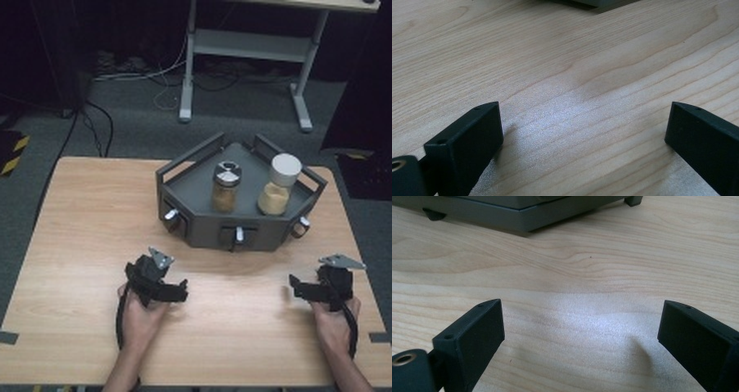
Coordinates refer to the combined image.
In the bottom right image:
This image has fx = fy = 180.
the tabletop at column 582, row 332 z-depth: 118 mm.
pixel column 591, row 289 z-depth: 134 mm.
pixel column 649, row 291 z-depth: 134 mm.
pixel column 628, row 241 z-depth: 162 mm.
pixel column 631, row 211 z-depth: 186 mm.
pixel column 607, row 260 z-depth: 149 mm.
